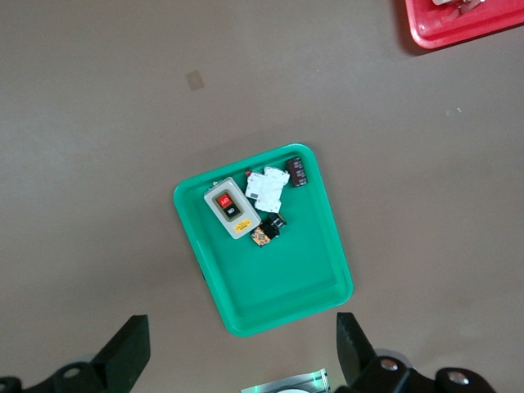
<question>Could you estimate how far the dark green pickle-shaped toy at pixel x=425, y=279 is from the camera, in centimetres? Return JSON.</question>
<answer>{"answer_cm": null}</answer>
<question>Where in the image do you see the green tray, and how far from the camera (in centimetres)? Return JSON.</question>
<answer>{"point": [318, 278], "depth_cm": 63.0}</answer>
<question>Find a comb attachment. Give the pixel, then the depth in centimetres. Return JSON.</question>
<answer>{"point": null, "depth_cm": null}</answer>
